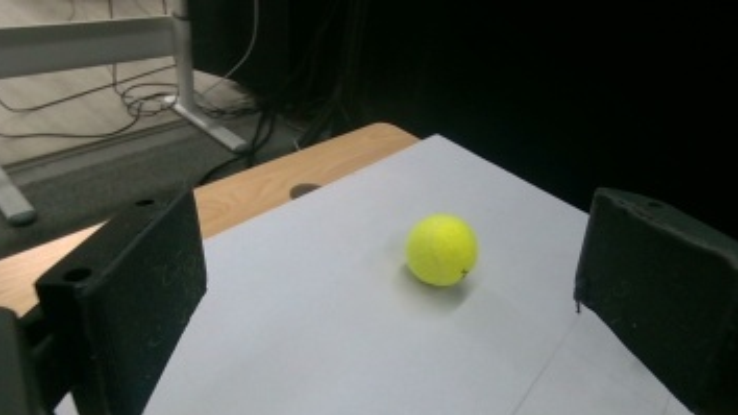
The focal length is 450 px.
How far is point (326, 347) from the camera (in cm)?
35.8
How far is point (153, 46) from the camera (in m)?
1.76
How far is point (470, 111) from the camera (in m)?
1.38
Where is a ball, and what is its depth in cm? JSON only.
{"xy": [440, 249], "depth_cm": 39.3}
